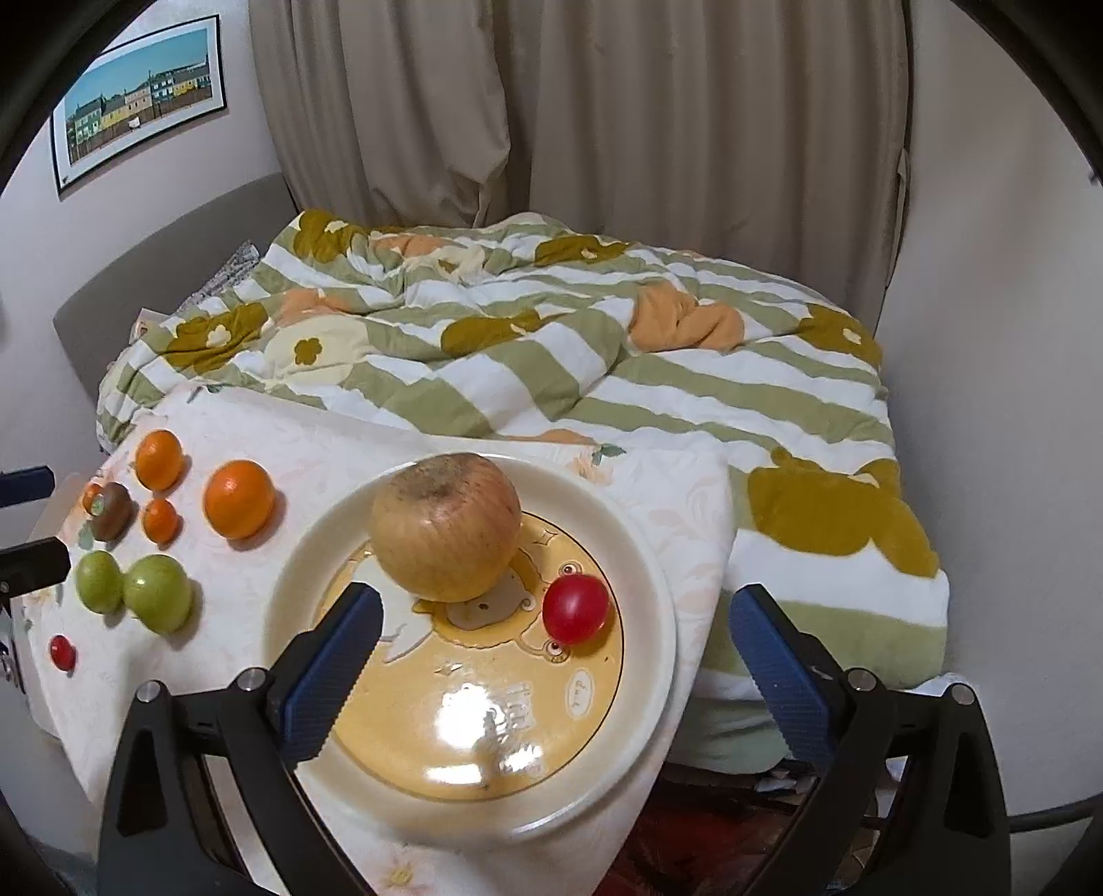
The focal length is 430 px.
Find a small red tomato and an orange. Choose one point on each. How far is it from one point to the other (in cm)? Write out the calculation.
Small red tomato: pixel (576, 602), depth: about 17.8 cm
Orange: pixel (239, 495), depth: about 22.1 cm
Offset across the image: about 21.8 cm
Depth offset = 22.1 - 17.8 = 4.3 cm
Distance = sqrt(offset across the image^2 + depth offset^2) = sqrt(21.8^2 + 4.3^2) = 22.2 cm
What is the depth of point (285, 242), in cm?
92.6
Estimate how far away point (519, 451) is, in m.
0.30
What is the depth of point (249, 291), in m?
0.90
